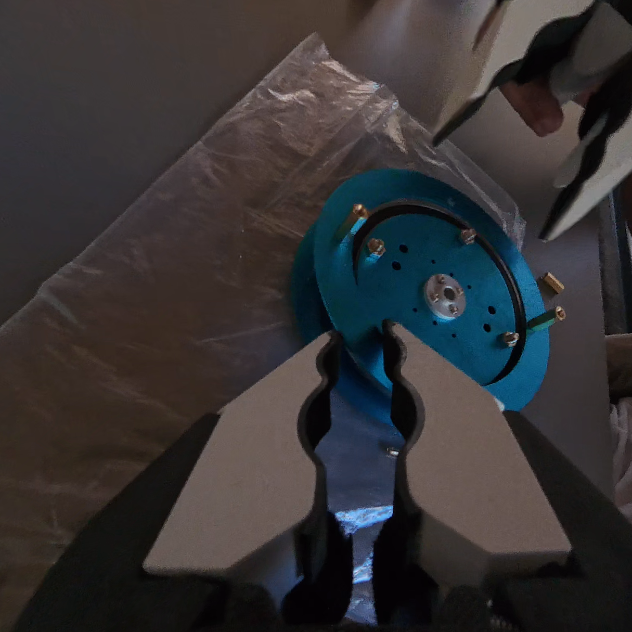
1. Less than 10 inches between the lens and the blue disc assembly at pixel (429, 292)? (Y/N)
Y.
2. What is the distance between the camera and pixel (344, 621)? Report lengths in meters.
0.125 meters.
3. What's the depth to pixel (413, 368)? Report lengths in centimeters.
10.7 centimeters.
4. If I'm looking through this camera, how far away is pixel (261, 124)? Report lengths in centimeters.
21.8 centimeters.
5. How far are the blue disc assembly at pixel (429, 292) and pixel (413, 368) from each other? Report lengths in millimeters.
70 millimeters.
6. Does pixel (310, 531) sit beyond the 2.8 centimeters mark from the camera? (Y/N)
Y.
